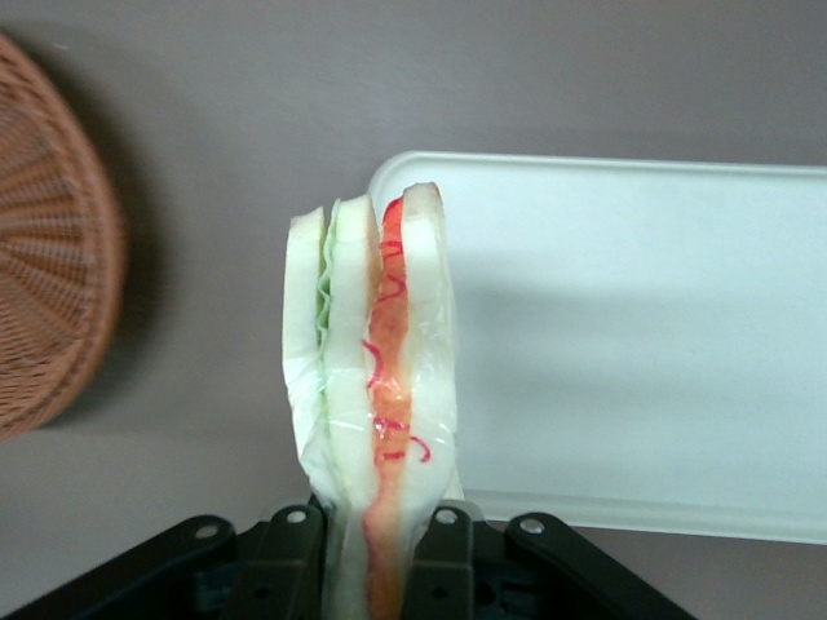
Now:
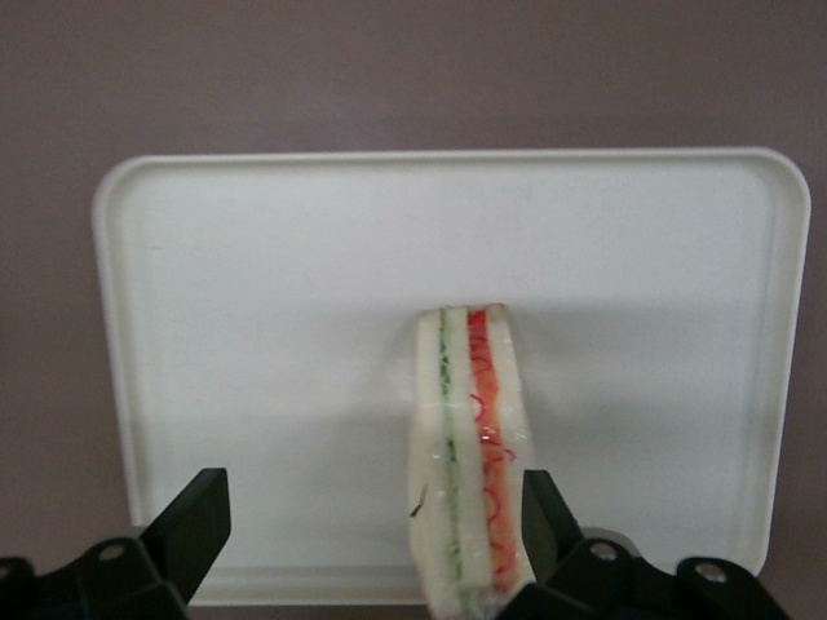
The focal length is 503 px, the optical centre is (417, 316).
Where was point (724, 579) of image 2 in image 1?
on the gripper
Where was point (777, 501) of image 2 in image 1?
out of view
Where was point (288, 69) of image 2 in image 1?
[536, 84]
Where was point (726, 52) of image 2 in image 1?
out of view
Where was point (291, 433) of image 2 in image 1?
[496, 380]
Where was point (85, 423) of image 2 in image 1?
hidden
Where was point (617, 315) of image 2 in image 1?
[780, 304]
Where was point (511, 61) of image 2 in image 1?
[723, 88]
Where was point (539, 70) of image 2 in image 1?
[747, 96]
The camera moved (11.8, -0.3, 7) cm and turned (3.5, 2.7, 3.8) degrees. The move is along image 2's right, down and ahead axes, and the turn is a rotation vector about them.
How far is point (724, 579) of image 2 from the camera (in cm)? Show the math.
In image 1: it moves with the camera, so can't triangulate
Depth by eye ≈ 9.3 cm
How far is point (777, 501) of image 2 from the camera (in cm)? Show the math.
In image 1: out of view, so can't triangulate
Depth by eye ≈ 29.9 cm
